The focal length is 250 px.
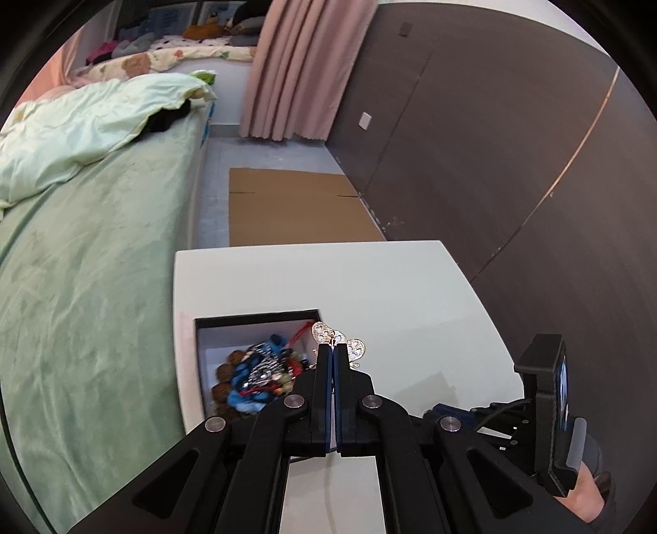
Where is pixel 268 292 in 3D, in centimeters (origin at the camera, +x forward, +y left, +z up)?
(27.7, 6.9, -0.8)

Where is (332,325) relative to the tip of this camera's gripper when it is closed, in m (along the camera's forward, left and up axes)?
(0.147, -0.002, -0.009)

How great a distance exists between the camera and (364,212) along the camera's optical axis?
124.1cm

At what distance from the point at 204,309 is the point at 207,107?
98.3 centimetres

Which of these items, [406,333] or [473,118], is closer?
[406,333]

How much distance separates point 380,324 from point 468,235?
63.7 cm

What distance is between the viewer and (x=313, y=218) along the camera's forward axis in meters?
1.099

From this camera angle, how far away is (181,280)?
248 millimetres

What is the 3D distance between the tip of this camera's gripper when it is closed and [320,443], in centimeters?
6.6

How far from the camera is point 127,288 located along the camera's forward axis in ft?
0.721

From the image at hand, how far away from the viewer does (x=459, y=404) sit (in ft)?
0.843

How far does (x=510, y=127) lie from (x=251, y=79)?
1312 millimetres

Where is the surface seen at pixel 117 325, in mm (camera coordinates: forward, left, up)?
(192, 223, -42)

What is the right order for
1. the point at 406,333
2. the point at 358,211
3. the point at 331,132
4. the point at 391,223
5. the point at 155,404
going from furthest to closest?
the point at 331,132 > the point at 358,211 > the point at 391,223 > the point at 406,333 > the point at 155,404

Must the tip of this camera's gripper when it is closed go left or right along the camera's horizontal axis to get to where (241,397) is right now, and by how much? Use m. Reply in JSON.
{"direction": "left", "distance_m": 0.068}

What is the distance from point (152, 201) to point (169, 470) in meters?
0.400

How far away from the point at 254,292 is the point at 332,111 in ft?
5.211

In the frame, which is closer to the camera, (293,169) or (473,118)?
(473,118)

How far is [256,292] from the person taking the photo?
0.271m

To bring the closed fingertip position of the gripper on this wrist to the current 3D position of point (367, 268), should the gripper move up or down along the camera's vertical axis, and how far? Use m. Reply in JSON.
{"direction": "up", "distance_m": 0.058}

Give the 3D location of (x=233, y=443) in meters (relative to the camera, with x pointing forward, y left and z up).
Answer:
(0.062, 0.030, -0.048)

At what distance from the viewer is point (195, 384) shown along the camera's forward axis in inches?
7.55

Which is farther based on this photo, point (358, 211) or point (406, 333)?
point (358, 211)

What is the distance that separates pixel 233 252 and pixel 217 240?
662 mm

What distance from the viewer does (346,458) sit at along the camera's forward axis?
193mm

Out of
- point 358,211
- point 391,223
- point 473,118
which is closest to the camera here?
point 473,118

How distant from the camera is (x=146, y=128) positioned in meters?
0.404
